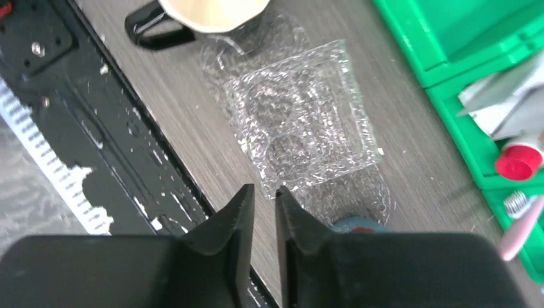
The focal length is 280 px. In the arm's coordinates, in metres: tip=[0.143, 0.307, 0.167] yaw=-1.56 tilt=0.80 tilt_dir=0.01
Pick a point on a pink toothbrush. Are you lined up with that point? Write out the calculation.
Pink toothbrush: at (518, 232)
Where the gripper would land if it went straight down: (265, 162)
Error right in the image ≈ 0.221 m
Error up in the image ≈ -0.055 m
Image right, in the arm's axes = (cos(yaw), sin(yaw)) = (cos(-1.56), sin(-1.56)) = (0.011, -1.000)
Image up, in the arm's axes = (-sin(yaw), cos(yaw)) = (1.000, 0.011)
Move = error right × image right + error up × image up = 0.221 × (0.011, -1.000) + (-0.055) × (1.000, 0.011) = (-0.053, -0.222) m
Goal = tip + move = (0.143, 0.307) + (-0.053, -0.222) = (0.090, 0.085) m
Length of the move = √((-0.053)² + (-0.222)²) = 0.228 m
Lined up (within 0.02 m)? 0.228 ≥ 0.02, so no
